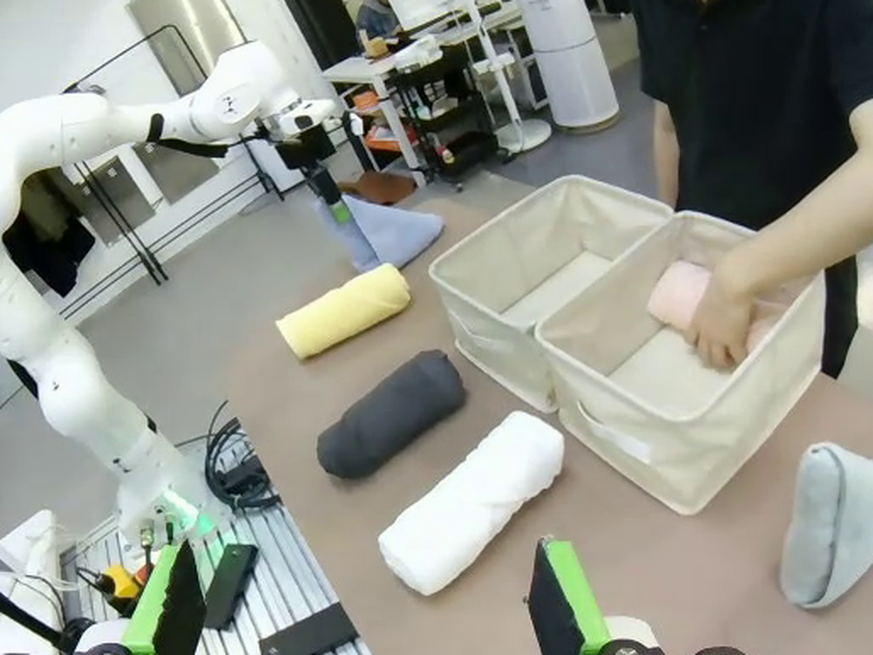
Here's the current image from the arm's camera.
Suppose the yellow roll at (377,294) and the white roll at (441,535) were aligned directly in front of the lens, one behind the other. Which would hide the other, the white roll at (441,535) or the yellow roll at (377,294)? The white roll
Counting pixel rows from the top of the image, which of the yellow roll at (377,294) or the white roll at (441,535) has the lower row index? The yellow roll
